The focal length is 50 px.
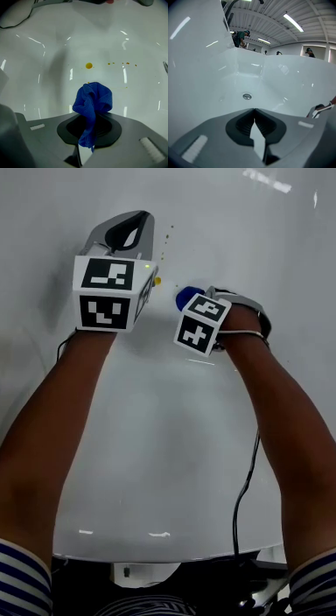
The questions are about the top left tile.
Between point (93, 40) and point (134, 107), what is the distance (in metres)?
0.23

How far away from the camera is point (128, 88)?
0.289 feet

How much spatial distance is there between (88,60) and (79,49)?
5.5 cm

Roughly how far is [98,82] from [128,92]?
78mm

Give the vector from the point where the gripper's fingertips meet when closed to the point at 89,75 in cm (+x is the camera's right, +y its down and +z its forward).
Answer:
(0.7, -7.4, 1.4)

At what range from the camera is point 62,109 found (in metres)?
0.13

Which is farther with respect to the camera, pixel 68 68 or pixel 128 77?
pixel 68 68

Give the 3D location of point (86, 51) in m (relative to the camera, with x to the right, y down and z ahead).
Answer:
(0.004, -0.096, 0.132)

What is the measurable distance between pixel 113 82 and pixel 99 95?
0.04 meters

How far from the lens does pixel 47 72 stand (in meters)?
0.16

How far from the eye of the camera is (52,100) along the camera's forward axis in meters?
0.14

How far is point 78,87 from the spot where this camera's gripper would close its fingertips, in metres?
0.05

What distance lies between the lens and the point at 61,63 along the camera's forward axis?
0.494ft

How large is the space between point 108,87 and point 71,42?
0.638 ft

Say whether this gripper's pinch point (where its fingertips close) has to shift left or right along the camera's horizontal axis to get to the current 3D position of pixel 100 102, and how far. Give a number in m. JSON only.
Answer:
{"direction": "right", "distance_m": 0.024}

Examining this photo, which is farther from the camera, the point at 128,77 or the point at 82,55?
the point at 82,55

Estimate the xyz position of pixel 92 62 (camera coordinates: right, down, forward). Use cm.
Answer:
(2.0, -5.6, 12.3)

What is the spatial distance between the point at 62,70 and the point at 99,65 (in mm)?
108

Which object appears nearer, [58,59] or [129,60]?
[129,60]

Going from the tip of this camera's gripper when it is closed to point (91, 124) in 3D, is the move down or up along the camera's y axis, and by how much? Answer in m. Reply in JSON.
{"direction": "down", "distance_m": 0.025}

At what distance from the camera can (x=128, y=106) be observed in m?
0.08

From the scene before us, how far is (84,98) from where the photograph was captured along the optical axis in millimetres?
87

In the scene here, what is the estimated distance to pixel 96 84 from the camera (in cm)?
11.2

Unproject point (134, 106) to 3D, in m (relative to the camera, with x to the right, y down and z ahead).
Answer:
(0.120, 0.055, 0.077)

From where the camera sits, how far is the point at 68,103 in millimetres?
129
